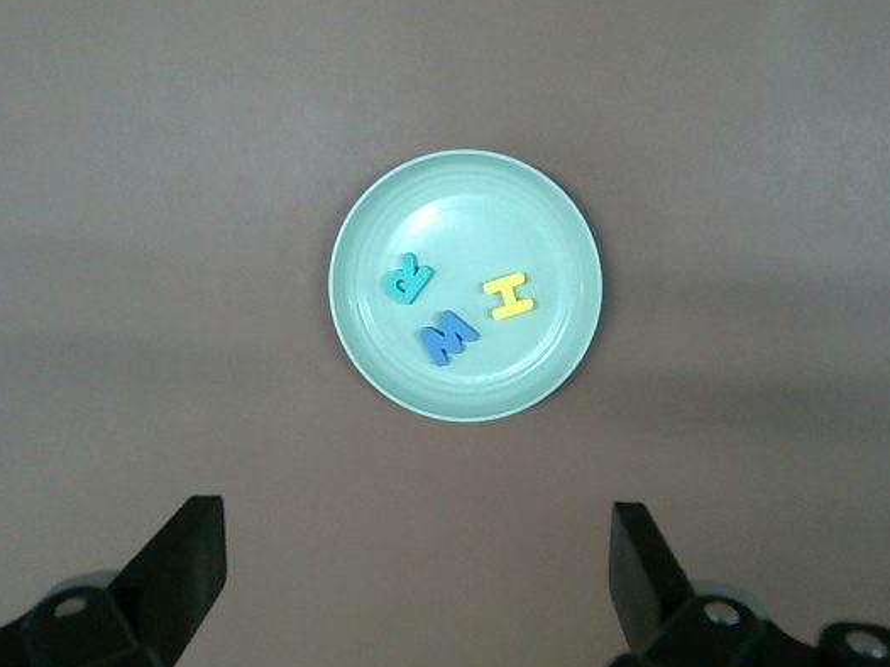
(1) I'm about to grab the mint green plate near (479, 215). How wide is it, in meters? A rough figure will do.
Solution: 0.20 m, roughly.
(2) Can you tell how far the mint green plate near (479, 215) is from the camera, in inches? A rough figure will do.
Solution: Estimated at 19 in.
